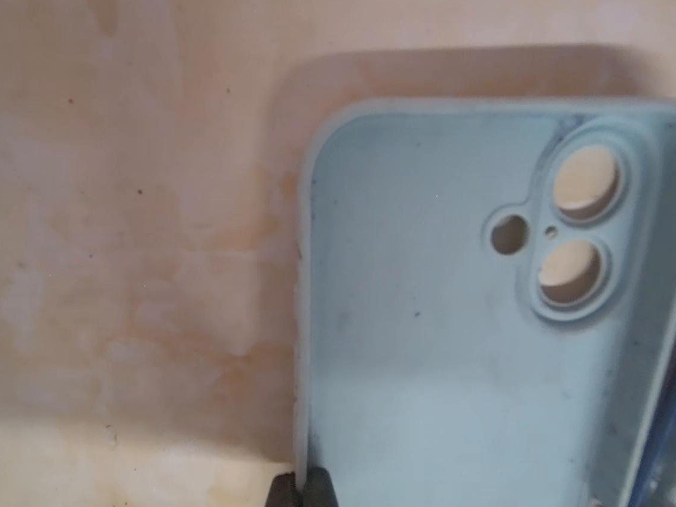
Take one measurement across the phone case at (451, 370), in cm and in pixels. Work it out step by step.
True size ~ 7.8 cm
Endpoints: (297, 369), (664, 373)
Size in the image = sqrt((664 - 297)**2 + (373 - 369)**2) = 367 px
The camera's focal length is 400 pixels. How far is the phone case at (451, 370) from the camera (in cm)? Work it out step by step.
Depth = focal length * true size / size in the image = 400 * 7.8 / 367 = 8.5 cm
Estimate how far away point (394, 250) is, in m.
0.082
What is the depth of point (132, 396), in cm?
9.5
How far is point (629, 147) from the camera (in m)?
0.077
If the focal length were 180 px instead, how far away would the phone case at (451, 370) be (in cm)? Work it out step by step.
Depth = focal length * true size / size in the image = 180 * 7.8 / 367 = 3.8 cm
